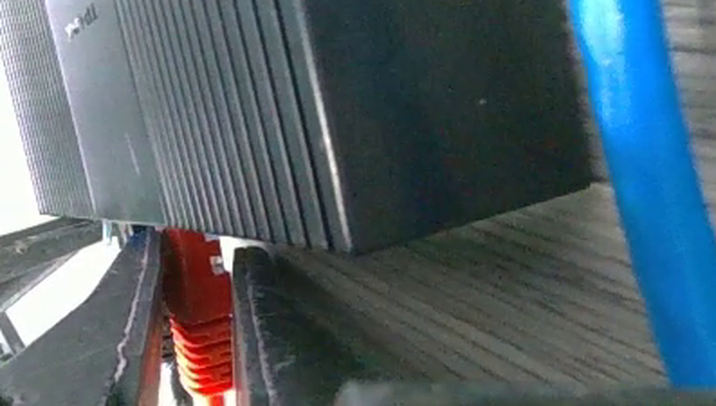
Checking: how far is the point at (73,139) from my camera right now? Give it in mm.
around 134mm

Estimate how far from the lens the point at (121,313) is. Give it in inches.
around 4.0in

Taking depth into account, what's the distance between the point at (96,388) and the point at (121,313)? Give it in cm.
around 2.5cm

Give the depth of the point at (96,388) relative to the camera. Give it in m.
around 0.076m

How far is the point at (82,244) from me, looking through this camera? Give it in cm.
around 16.9cm

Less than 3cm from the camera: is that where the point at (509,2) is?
no

